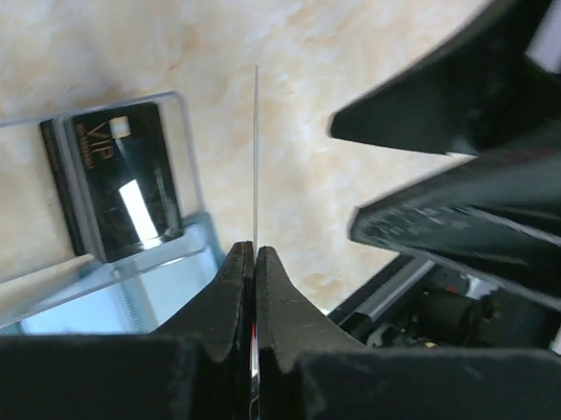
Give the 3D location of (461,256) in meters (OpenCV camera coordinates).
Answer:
(0.063, 0.016, 0.162)

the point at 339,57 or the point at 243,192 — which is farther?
the point at 339,57

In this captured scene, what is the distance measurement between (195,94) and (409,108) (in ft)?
0.546

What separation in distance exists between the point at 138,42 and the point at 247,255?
21.6 centimetres

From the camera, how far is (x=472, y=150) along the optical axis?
0.225 metres

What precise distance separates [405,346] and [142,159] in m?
0.379

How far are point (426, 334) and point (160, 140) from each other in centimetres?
37.8

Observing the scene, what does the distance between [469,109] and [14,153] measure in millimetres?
243

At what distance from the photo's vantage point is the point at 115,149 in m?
0.248

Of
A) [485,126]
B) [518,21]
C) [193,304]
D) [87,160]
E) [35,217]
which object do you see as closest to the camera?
[193,304]

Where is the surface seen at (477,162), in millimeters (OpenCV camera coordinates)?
(61, -15, 144)

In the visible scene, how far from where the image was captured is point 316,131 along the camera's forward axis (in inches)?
15.76

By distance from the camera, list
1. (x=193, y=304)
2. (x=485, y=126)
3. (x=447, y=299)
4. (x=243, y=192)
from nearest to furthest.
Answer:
(x=193, y=304) < (x=485, y=126) < (x=243, y=192) < (x=447, y=299)

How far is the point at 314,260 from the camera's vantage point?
42.2cm

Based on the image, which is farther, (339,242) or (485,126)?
(339,242)

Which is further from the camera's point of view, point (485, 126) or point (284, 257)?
point (284, 257)

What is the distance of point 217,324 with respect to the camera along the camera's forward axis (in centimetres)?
8.2

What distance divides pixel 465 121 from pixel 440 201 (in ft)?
0.278

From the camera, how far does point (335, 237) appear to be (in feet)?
1.432

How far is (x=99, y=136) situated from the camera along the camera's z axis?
241mm

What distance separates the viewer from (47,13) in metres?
0.250

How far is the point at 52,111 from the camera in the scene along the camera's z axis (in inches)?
10.20

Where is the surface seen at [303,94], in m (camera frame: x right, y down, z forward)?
(0.019, -0.098, 0.385)
